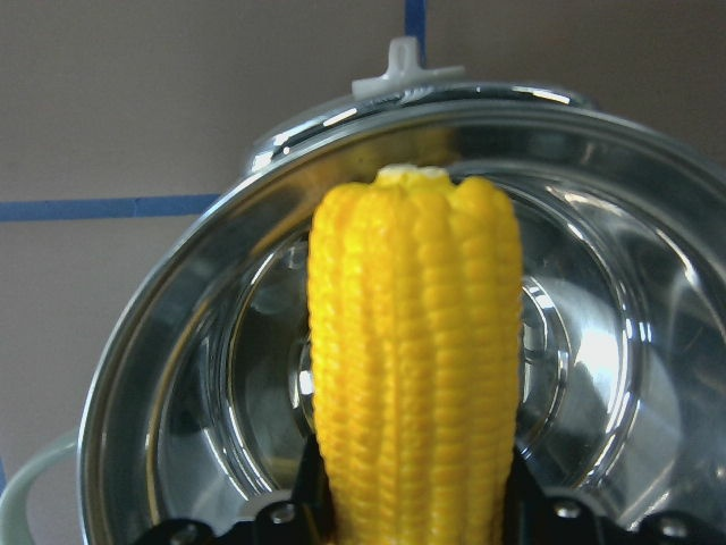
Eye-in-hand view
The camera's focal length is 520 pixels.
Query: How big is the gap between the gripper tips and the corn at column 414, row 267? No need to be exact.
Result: 0.07 m
